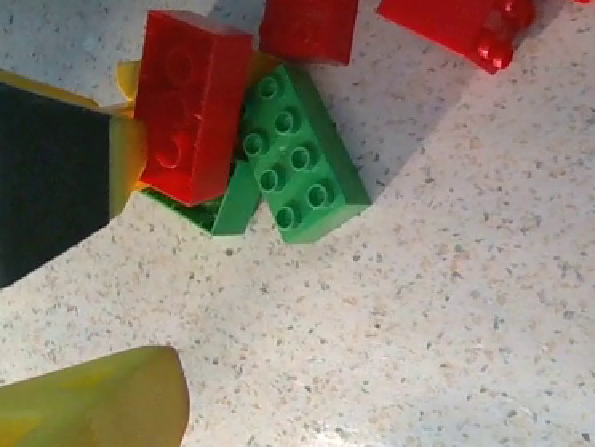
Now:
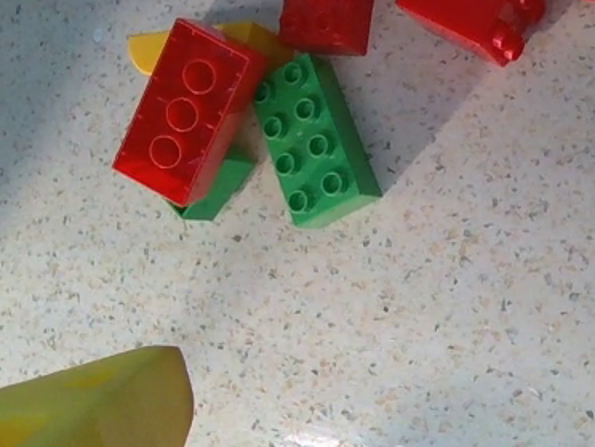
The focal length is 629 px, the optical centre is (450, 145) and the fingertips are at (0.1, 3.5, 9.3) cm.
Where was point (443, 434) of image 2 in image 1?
out of view
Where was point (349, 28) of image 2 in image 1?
[331, 37]
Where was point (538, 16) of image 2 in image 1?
[527, 22]
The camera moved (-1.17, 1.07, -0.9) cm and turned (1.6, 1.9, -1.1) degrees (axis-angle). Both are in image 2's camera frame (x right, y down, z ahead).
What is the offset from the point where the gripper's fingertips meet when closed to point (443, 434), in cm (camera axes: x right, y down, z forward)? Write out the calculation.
In image 1: out of view, so can't triangulate
Estimated depth ≈ 23.1 cm
Right of the camera = (x − centre x) × depth / focal length = (443 − 450) × 23.1 / 629 = -0.3 cm
Down from the camera = (y − centre y) × depth / focal length = (434 − 145) × 23.1 / 629 = 10.6 cm
Offset = (right, down, depth) − fingertips = (-0.3, 10.6, 23.1) − (0.1, 3.5, 9.3) = (-0.4, 7.1, 13.8) cm
Between the fingers? no
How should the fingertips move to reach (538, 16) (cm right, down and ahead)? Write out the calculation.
In image 1: (527, 22)
Lens distortion: small
With the camera's turn undone = (527, 22) rotated by (-1.6, -1.9, 1.1) degrees = (508, 42)
Disparity in x = 508 − 538 = -30 px
Pixels from centre = 508 − 450 = 58 px
Depth = (focal length × move right − pixels from centre × move ahead) / disparity = (629 × (-1.17) − 58 × (-0.9)) / (-30) = (-735.93 − (-52.2)) / (-30) = -683.73 / (-30) = 22.8 cm
Right of the camera = (x − centre x) × depth / focal length = (538 − 450) × 22.8 / 629 = 3.2 cm
Down from the camera = (y − centre y) × depth / focal length = (16 − 145) × 22.8 / 629 = -4.7 cm
Offset = (right, down, depth) − fingertips = (3.2, -4.7, 22.8) − (0.1, 3.5, 9.3) = (3.1, -8.2, 13.5) cm
Between the fingers? no
